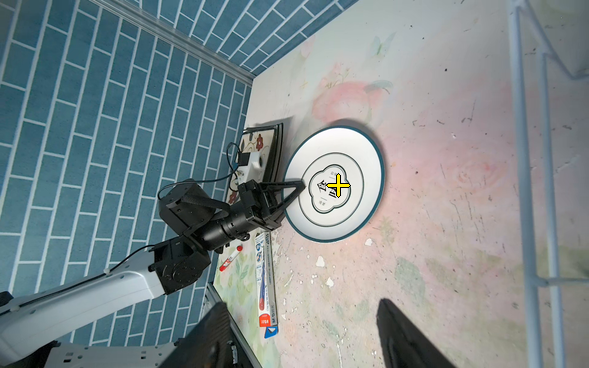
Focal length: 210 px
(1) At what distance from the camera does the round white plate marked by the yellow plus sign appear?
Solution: About 34.0 cm
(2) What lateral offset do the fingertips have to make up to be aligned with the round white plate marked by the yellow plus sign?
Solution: Right by 6.7 cm
